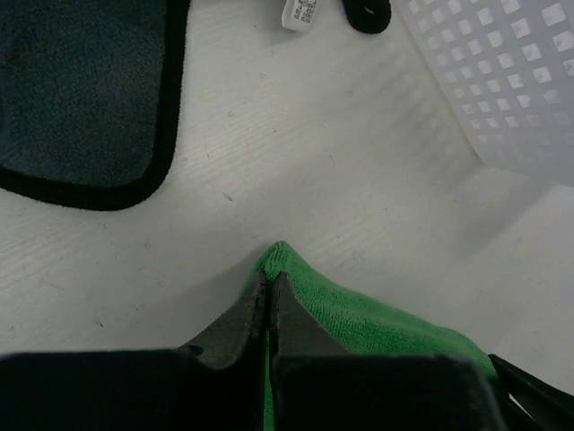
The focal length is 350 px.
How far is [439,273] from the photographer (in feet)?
0.73

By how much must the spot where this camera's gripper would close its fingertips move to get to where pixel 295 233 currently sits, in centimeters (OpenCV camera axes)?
(1.0, -1.6, 3.9)

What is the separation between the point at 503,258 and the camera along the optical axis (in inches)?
9.53

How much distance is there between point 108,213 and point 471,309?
226 millimetres

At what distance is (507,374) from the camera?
0.18 m

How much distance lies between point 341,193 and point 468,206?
95 millimetres

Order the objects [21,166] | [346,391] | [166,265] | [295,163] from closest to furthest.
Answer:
[346,391] → [21,166] → [166,265] → [295,163]

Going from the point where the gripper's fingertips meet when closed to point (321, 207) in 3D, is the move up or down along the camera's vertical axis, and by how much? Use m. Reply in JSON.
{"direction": "up", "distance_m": 0.030}

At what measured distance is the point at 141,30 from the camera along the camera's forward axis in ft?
0.48

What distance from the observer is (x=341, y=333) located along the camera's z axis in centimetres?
16.9

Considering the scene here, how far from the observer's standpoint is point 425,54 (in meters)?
0.20

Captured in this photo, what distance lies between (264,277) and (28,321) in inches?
4.08

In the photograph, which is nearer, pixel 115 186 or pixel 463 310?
pixel 115 186

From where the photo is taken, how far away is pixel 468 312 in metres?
0.23

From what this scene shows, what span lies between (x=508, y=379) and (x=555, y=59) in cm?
15.1

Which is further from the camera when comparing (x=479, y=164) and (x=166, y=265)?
(x=479, y=164)

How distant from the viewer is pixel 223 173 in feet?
0.57

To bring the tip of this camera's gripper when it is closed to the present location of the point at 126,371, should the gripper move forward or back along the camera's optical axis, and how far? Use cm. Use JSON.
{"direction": "back", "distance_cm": 11.6}

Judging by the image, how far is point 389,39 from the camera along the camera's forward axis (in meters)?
0.20

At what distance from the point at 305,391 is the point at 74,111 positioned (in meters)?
0.15

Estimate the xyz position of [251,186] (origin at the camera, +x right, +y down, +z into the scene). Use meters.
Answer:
(-0.021, -0.016, 0.178)

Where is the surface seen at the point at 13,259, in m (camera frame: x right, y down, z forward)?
(-0.116, 0.017, 0.144)

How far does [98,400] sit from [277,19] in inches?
7.51

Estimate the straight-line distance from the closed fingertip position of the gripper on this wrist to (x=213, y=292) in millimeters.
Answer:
42

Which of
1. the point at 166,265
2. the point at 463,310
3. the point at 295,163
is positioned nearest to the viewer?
the point at 166,265

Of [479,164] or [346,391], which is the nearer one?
[346,391]

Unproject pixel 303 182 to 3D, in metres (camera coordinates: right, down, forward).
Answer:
(0.006, -0.019, 0.188)
